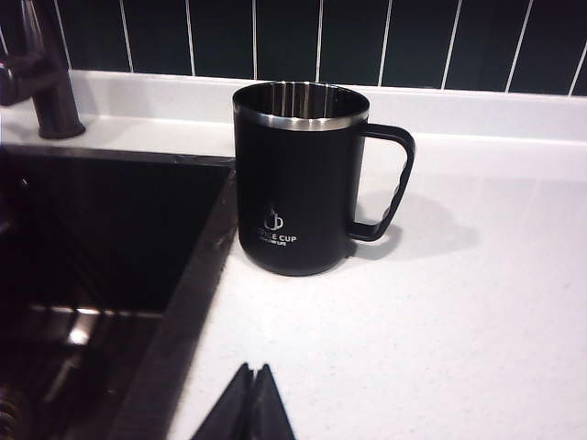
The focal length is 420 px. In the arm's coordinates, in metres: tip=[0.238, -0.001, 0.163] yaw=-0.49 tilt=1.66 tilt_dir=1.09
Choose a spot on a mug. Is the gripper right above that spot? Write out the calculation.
Mug: pixel (300, 132)
Where the gripper would land: below the image
Error right in the image ~ 0.005 m
Error up in the image ~ 0.150 m
Image right, in the arm's axes = (cos(yaw), sin(yaw)) = (cos(-0.49), sin(-0.49)) = (0.882, -0.471)
Image up, in the arm's axes = (-sin(yaw), cos(yaw)) = (0.471, 0.882)
Move = error right * image right + error up * image up = 0.005 * (0.882, -0.471) + 0.150 * (0.471, 0.882) = (0.075, 0.130) m
New position = tip + move = (0.238, -0.001) + (0.075, 0.130) = (0.313, 0.129) m
Length of the move = sqrt(0.075**2 + 0.130**2) = 0.150 m
Lined up (within 0.02 m)? 0.150 >= 0.02, so no
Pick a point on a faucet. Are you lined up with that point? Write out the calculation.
Faucet: pixel (38, 73)
Where the gripper would land: below the image
Error right in the image ~ -0.262 m
Error up in the image ~ 0.364 m
Image right, in the arm's axes = (cos(yaw), sin(yaw)) = (cos(-0.49), sin(-0.49)) = (0.882, -0.471)
Image up, in the arm's axes = (-sin(yaw), cos(yaw)) = (0.471, 0.882)
Move = error right * image right + error up * image up = -0.262 * (0.882, -0.471) + 0.364 * (0.471, 0.882) = (-0.060, 0.444) m
New position = tip + move = (0.238, -0.001) + (-0.060, 0.444) = (0.178, 0.443) m
Length of the move = sqrt((-0.060)**2 + 0.444**2) = 0.448 m
Lined up (within 0.02 m)? 0.448 >= 0.02, so no
